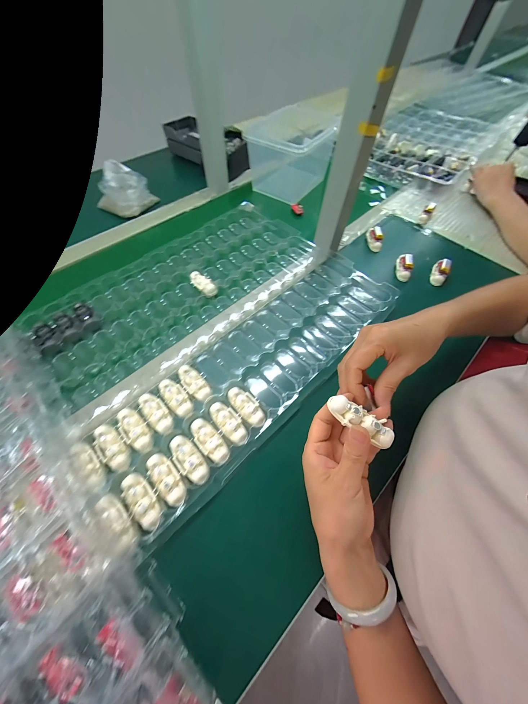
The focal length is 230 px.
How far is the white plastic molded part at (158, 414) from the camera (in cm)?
30.0
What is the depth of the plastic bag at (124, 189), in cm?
50.8
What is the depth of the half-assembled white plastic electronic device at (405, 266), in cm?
43.2
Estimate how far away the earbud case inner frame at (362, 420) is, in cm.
20.8
